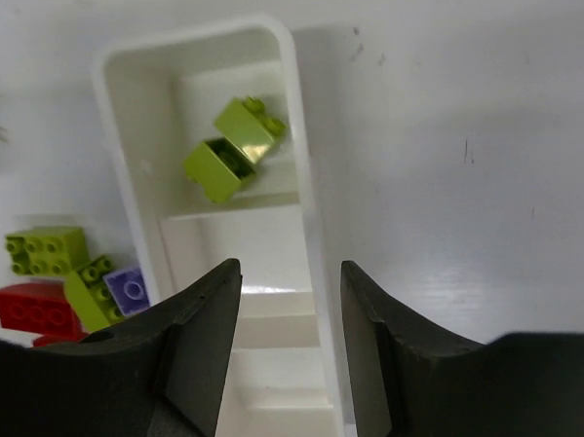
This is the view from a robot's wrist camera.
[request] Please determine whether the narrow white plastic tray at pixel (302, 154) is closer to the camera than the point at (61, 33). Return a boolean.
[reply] True
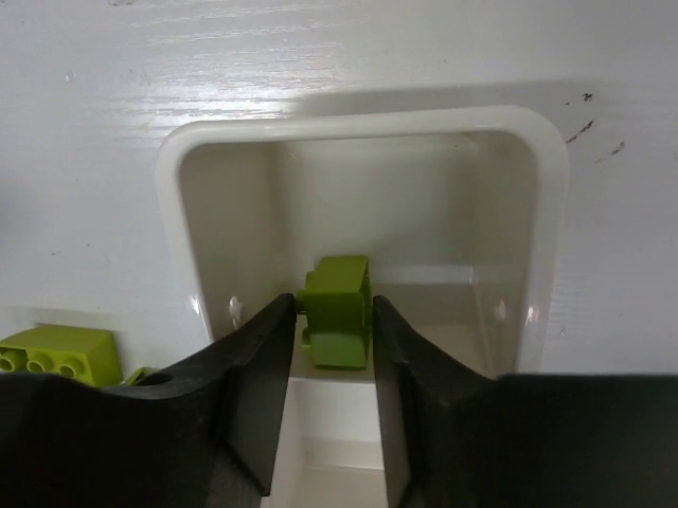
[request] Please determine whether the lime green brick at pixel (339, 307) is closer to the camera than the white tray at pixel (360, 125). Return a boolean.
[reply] False
